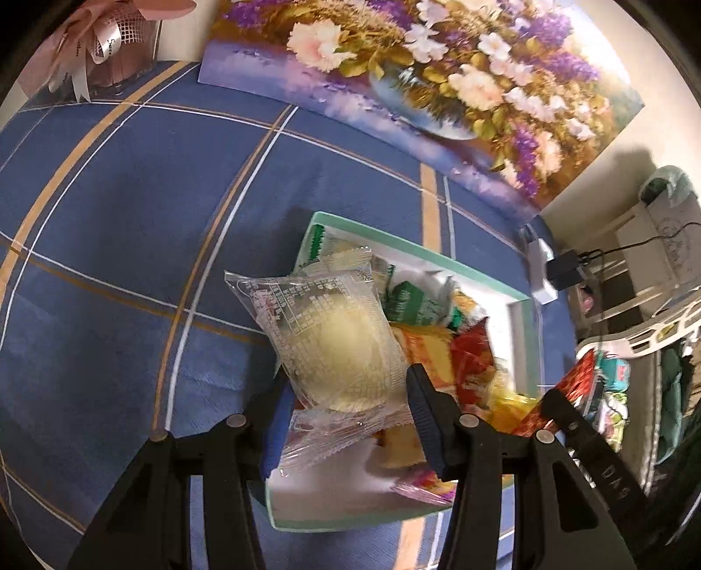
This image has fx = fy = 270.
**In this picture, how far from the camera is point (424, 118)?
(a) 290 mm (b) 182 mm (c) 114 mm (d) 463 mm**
(a)

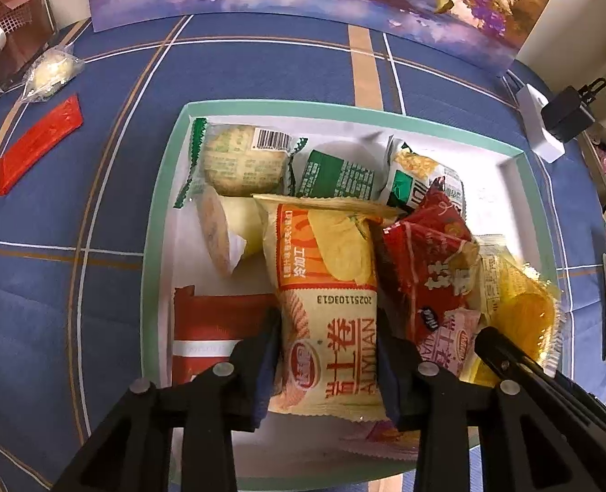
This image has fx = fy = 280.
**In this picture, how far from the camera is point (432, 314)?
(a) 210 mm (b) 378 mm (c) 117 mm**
(c)

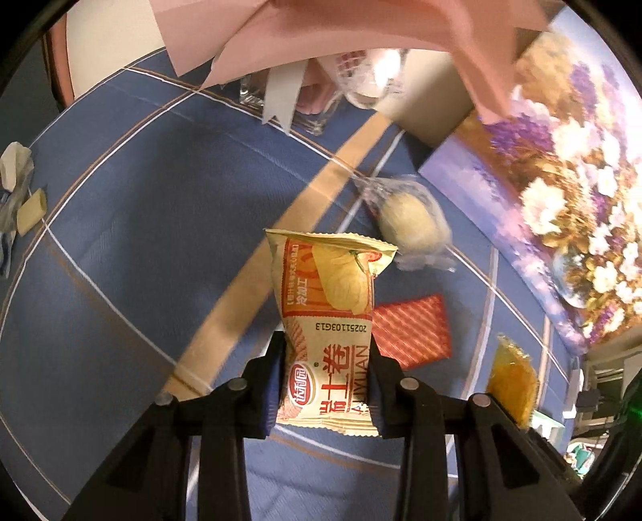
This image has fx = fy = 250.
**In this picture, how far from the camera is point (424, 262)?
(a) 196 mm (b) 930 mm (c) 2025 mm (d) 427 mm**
(a)

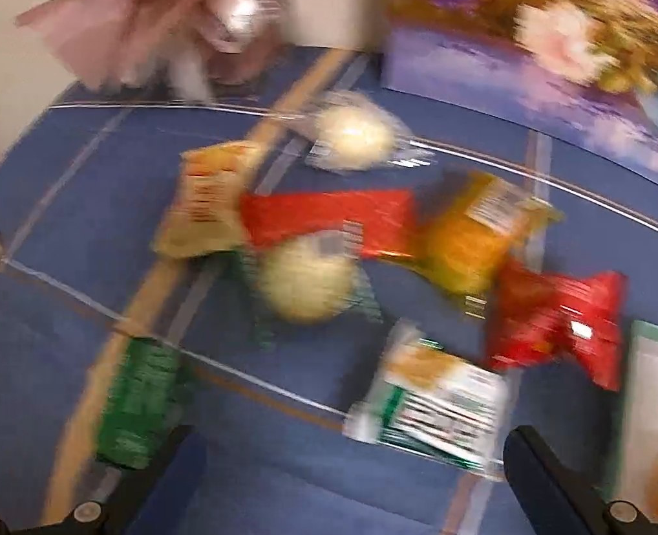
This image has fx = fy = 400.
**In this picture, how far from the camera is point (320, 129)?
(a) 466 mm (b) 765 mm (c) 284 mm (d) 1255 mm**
(c)

